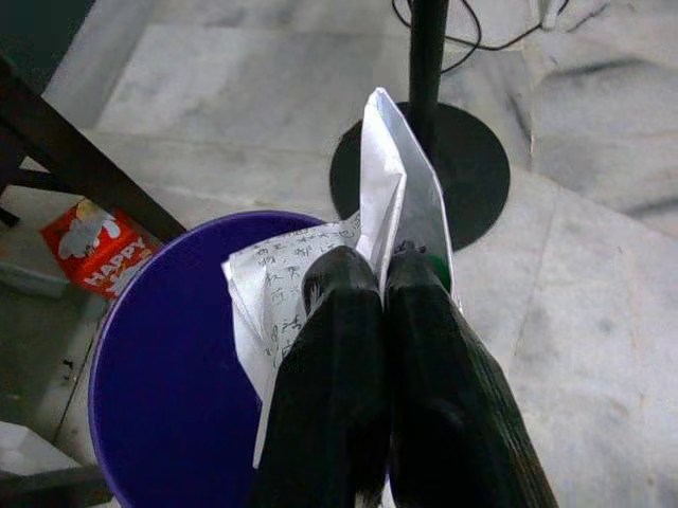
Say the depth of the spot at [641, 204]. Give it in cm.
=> About 68.4 cm.
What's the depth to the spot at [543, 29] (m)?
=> About 0.822 m.
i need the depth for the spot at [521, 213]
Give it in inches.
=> About 27.5 in.
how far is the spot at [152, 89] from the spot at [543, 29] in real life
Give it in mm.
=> About 781 mm.
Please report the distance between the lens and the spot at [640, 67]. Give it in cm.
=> About 77.4 cm.
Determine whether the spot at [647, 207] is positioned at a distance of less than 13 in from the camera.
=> No.
